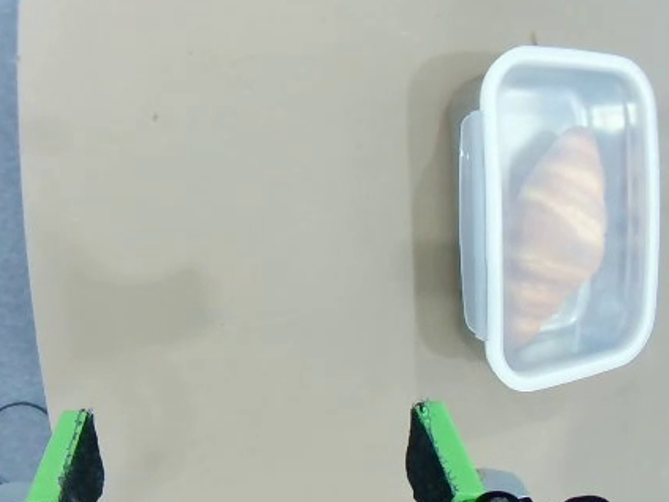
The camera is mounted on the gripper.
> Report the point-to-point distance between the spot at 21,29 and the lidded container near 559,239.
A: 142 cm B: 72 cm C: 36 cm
C
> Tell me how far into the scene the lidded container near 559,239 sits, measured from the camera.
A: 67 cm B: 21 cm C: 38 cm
C
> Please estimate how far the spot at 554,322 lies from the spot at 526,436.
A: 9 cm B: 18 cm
A
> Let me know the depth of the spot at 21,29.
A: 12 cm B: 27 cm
B
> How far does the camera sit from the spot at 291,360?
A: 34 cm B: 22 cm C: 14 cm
A
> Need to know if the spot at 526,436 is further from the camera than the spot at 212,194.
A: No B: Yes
B
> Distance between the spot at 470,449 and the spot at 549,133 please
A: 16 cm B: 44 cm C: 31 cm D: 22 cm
D
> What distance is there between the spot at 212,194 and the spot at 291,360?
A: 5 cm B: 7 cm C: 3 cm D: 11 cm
D
